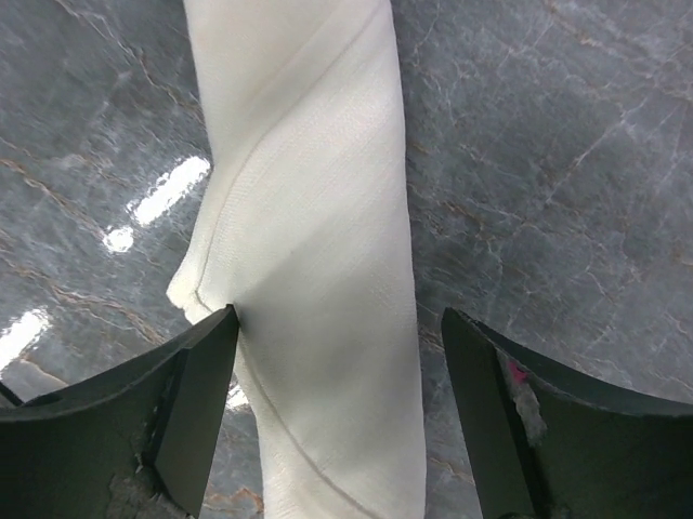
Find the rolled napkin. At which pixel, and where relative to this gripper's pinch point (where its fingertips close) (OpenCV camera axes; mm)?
(315, 271), offset (-8, -17, -8)

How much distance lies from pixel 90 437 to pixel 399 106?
0.121 metres

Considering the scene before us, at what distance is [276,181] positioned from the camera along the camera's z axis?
0.138 metres

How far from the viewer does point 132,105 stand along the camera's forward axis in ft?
0.488

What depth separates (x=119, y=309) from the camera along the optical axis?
0.162 metres

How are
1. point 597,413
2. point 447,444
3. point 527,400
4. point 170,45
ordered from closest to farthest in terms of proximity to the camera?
point 597,413, point 527,400, point 170,45, point 447,444

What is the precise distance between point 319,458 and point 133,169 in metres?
0.125

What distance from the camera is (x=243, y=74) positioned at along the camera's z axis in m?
0.134

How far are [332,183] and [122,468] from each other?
9.6 cm

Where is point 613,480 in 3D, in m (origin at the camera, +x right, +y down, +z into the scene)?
(0.038, 0.031, 0.059)

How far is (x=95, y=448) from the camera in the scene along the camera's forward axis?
65 millimetres

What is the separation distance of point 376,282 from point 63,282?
0.119m

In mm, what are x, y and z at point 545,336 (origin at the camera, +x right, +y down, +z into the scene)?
(79, 30, 165)

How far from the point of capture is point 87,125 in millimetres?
150

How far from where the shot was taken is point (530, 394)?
0.268 feet

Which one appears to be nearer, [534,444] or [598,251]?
[534,444]

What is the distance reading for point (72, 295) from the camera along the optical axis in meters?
0.161
